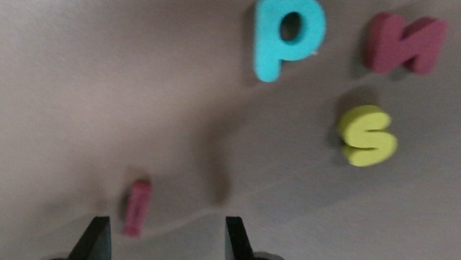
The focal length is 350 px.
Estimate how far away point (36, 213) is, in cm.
16.0
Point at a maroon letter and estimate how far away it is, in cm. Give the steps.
Position in the image: (404, 44)
Edges: (365, 41), (440, 49)
Size in pixels = sqrt((440 - 365)^2 + (49 - 41)^2) = 75 px
True size ≈ 2.8 cm
Depth = focal length * true size / size in pixels = 350 * 2.8 / 75 = 13.1 cm
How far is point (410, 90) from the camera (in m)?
0.142
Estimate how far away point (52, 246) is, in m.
0.167
